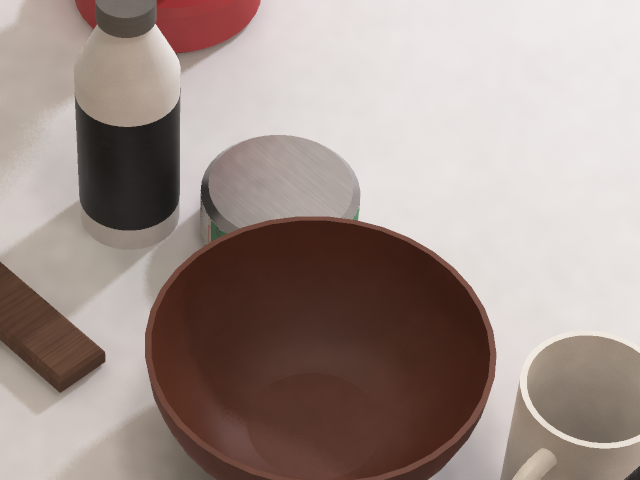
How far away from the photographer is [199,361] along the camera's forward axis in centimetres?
103.9

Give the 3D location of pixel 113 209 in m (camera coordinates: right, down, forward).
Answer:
(-0.108, -0.016, 1.096)

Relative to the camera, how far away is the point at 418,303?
1052 mm

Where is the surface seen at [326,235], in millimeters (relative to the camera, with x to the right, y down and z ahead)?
(3, -2, 1054)

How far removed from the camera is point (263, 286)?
1060mm

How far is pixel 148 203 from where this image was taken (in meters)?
1.09

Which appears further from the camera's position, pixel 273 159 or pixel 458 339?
pixel 273 159

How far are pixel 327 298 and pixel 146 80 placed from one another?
0.14 metres

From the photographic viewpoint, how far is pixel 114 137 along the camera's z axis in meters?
1.06

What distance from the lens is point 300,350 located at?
1.07 meters

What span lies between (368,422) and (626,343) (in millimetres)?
145

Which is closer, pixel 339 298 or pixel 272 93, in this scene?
pixel 339 298

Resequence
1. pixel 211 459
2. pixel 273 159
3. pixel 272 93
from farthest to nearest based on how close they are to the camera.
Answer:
pixel 272 93, pixel 273 159, pixel 211 459

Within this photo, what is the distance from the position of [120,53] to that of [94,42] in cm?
1.7

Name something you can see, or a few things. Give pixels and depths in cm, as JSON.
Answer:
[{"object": "bowl", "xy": [319, 354], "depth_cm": 106.6}]

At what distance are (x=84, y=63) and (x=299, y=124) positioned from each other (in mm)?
182

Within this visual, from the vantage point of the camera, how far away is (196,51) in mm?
1227

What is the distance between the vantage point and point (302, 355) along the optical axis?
1.07 metres
